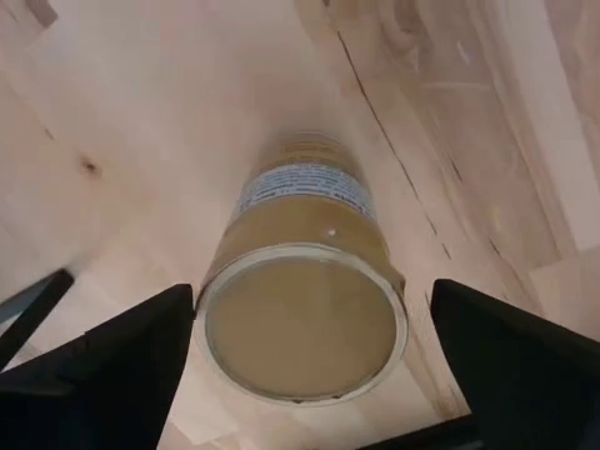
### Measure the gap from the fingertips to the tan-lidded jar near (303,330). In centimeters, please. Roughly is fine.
1 centimeter

